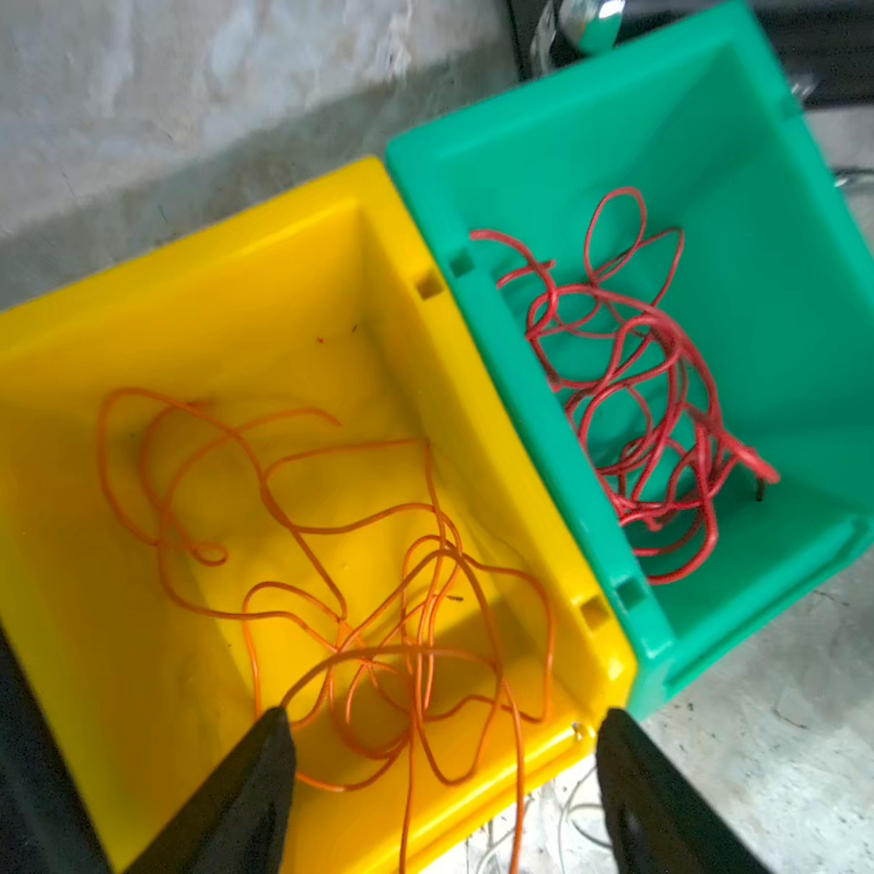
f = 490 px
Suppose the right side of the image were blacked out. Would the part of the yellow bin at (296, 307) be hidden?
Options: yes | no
no
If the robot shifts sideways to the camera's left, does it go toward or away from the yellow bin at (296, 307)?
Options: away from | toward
toward
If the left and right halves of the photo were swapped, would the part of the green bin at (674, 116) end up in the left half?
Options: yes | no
yes
